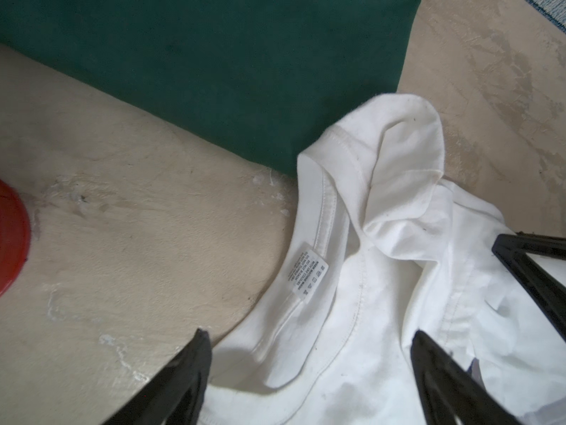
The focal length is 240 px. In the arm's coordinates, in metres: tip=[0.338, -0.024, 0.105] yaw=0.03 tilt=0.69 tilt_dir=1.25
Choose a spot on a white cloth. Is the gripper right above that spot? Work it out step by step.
White cloth: pixel (313, 362)
Spot straight below the gripper: (278, 302)
Gap right in the picture ≈ 0.027 m
Gap up in the picture ≈ -0.042 m
Picture right, in the arm's axes = (cos(yaw), sin(yaw)) = (cos(0.03), sin(0.03)) = (1.000, 0.030)
Picture up, in the arm's axes = (-sin(yaw), cos(yaw)) = (-0.030, 1.000)
Move = gap right × picture right + gap up × picture up = 0.027 × (1.000, 0.030) + (-0.042) × (-0.030, 1.000) = (0.028, -0.041) m
Goal = tip + move = (0.338, -0.024) + (0.028, -0.041) = (0.366, -0.065) m
Distance to move = √(0.028² + (-0.041)²) = 0.050 m
Lined up (within 0.02 m)? 0.050 ≥ 0.02, so no
